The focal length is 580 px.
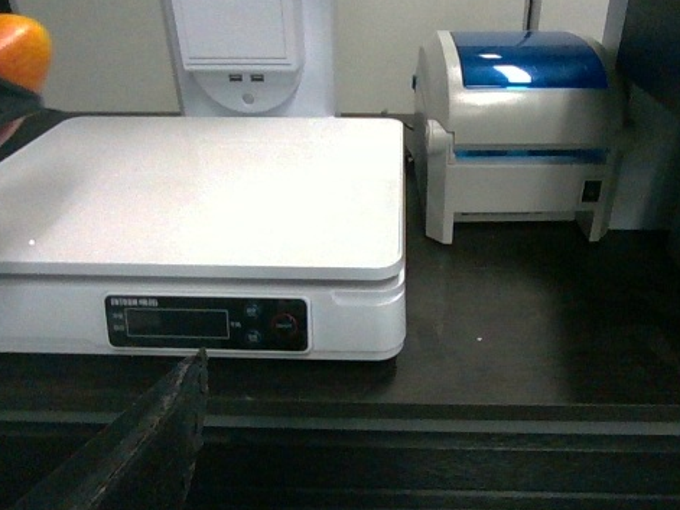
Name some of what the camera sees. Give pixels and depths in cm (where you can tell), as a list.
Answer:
- scale [171, 197]
- white receipt terminal [238, 10]: 58.7 cm

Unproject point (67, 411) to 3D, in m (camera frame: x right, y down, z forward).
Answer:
(-0.179, 0.103, 0.399)

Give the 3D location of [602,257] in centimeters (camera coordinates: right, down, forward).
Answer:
(24.2, 0.3, 51.9)

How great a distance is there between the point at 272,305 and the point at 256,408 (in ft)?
0.236

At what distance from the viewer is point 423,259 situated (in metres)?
0.531

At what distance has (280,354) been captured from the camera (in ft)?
1.259

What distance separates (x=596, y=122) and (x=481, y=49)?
0.120m

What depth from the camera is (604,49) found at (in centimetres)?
50.1

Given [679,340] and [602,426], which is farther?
[679,340]

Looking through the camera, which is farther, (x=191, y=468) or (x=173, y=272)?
(x=173, y=272)

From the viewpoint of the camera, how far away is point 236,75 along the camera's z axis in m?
0.643

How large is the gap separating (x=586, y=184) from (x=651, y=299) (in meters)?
0.115

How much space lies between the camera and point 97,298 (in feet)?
1.259

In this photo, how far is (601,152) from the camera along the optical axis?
49.3 cm

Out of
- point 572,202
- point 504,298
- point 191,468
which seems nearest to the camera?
point 191,468

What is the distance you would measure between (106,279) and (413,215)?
321 mm

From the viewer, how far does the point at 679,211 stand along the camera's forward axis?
1.624 ft

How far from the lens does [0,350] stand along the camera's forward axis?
41.1cm
